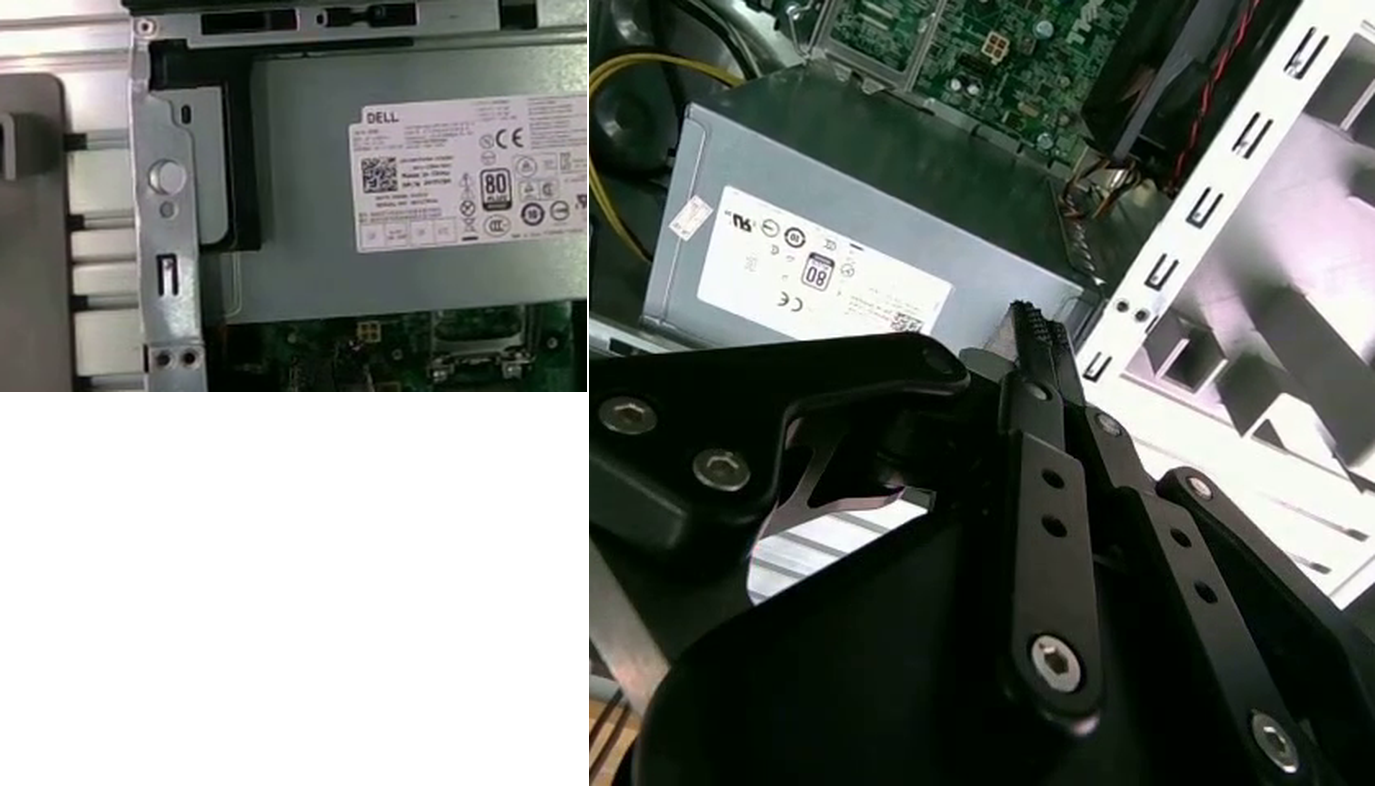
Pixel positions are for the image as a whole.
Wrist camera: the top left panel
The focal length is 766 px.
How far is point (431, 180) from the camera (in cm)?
22.3
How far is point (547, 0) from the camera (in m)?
0.216
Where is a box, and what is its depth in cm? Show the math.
Pixel: (443, 194)
Edge pixels: (423, 42), (443, 308)
Span in the image = sqrt((443 - 423)**2 + (308 - 42)**2) = 267 px
Real span ~ 7.8 cm
Distance from the camera = focal length * real span / span in the image = 766 * 7.8 / 267 = 22.4 cm
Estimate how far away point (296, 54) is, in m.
0.222
